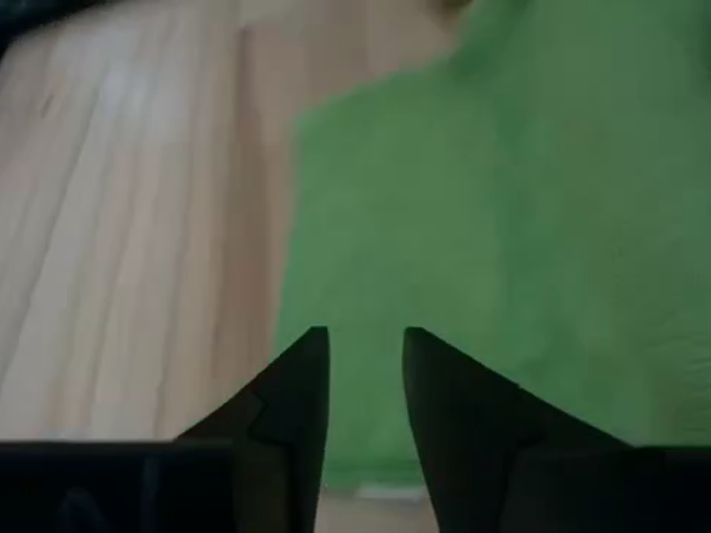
in the picture how much farther away pixel (18, 165) is than pixel (345, 505) Estimated 17cm.
Camera-wise, pixel (54, 58) or pixel (325, 301), which is closer? Going with pixel (325, 301).
Camera-to-pixel (587, 107) range? Looks like 23cm.
How much more depth does pixel (154, 157) have than pixel (117, 427)? Pixel (154, 157) is 10cm farther back.
Let me check the distance from pixel (54, 58) to pixel (18, 165). Looks like 14cm.
How far is pixel (325, 301) away from pixel (154, 157)? It's about 17cm.
Now find how far pixel (587, 107) is from pixel (345, 505). The distance is about 20cm.
